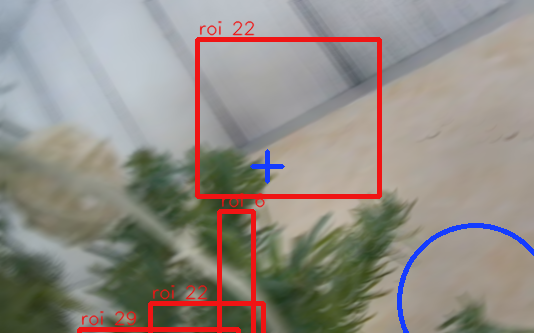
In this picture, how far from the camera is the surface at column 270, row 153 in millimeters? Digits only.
616
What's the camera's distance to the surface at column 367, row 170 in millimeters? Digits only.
445
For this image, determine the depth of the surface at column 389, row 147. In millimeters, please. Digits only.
433
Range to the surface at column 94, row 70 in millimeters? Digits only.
680
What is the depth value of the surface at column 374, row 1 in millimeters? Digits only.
463
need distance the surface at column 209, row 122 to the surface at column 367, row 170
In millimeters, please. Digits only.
301
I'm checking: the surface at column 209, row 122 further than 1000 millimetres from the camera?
No.
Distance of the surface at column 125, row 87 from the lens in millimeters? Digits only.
689
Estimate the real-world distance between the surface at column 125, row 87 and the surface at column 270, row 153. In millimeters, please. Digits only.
201
